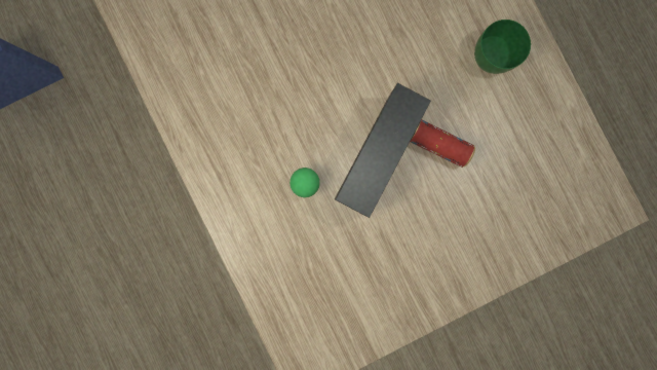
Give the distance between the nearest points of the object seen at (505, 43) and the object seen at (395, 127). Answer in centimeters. Approx. 15.8 cm
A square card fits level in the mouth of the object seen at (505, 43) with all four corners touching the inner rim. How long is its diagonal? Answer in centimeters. Approx. 10.0 cm
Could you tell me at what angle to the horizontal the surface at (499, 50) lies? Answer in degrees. Approx. 0 deg
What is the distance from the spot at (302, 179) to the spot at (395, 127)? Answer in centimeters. Approx. 21.2 cm
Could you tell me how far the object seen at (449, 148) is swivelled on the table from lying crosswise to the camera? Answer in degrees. Approx. 26 deg
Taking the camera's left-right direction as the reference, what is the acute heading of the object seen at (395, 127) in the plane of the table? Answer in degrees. Approx. 62 deg
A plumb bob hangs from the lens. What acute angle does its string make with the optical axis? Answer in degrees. Approx. 2 deg
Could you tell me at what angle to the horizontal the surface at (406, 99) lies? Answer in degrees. Approx. 0 deg
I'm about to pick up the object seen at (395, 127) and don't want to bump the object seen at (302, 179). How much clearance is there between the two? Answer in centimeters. Approx. 4.0 cm
